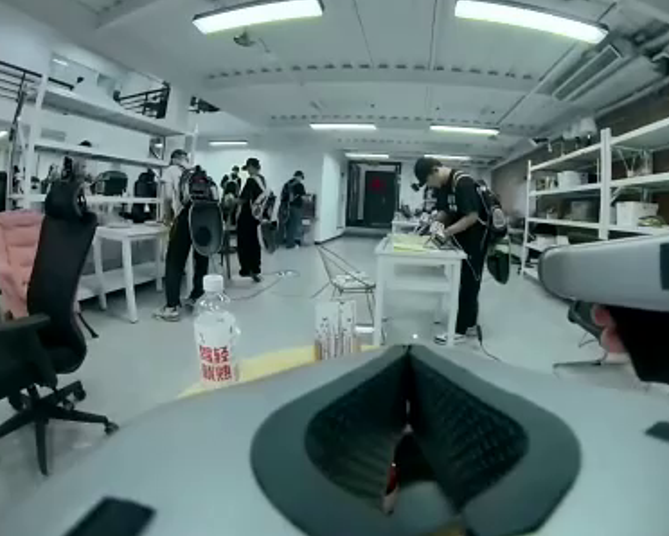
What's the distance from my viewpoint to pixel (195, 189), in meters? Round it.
2.32m
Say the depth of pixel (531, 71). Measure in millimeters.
2092mm
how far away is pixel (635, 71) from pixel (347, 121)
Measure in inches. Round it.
170in
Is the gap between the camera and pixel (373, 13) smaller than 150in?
Yep
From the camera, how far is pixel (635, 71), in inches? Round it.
43in
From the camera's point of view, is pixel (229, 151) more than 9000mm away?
Nope
